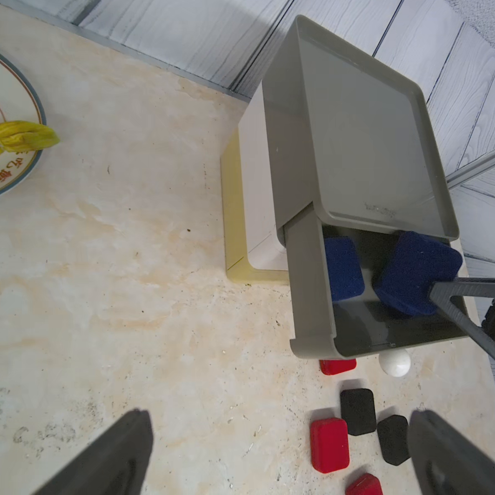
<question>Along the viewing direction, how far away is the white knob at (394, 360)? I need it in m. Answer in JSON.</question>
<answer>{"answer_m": 0.261}</answer>
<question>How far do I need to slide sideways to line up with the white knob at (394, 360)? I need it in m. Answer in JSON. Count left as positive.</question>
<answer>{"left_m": -0.114}</answer>
